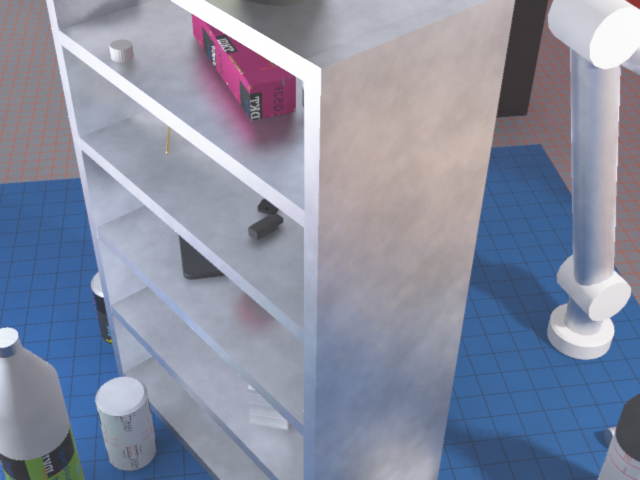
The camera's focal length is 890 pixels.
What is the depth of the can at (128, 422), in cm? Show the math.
Physical size ≈ 6.3 cm
Edges: (102, 427), (151, 419)
Apparent size = √((151 − 102)² + (427 − 419)²) = 50 px
Distance from the camera = focal length × physical size ÷ apparent size = 890 × 6.3 ÷ 50 = 112.1 cm
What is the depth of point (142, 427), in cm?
115.9
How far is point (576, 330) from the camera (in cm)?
136.2
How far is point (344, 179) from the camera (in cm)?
70.9
